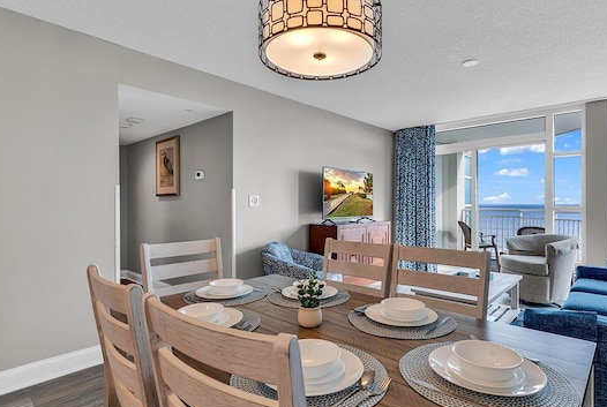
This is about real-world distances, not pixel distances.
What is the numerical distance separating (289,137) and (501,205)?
4.04 metres

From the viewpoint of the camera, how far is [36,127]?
7.73 feet

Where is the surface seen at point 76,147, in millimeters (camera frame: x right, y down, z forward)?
(-1667, -418, 2523)

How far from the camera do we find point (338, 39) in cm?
141

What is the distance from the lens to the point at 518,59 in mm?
2786

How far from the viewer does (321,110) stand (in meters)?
4.46

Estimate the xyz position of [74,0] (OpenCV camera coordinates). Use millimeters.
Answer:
(-1415, -1260, 2110)

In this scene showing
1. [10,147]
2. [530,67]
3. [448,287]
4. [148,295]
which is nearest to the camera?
[148,295]

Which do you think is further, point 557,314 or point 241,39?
point 241,39

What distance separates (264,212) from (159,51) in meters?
1.84

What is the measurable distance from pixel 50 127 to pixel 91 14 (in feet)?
2.72

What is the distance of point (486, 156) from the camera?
531cm

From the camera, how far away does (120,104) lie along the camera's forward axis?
335 centimetres

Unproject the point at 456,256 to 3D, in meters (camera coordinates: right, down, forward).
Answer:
(0.69, 0.24, 1.46)

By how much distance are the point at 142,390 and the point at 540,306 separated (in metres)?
4.35

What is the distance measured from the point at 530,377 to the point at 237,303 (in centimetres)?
109

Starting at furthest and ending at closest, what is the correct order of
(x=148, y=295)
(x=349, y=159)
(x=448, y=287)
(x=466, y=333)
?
(x=349, y=159), (x=448, y=287), (x=466, y=333), (x=148, y=295)

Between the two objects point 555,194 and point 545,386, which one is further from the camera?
point 555,194

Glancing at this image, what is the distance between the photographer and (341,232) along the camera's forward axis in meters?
3.91

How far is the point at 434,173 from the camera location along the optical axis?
213 inches

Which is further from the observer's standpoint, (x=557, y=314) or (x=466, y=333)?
(x=557, y=314)

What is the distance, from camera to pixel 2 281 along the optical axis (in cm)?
223

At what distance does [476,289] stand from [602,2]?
2061 mm
